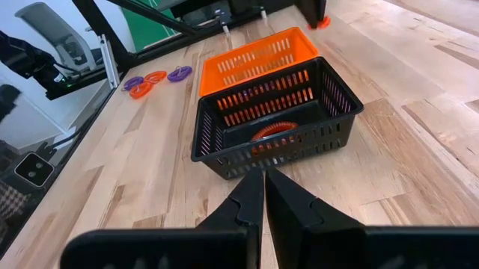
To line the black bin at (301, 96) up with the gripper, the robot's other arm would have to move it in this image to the left.
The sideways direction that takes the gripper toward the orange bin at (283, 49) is right.
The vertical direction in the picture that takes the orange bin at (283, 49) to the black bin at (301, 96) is down.
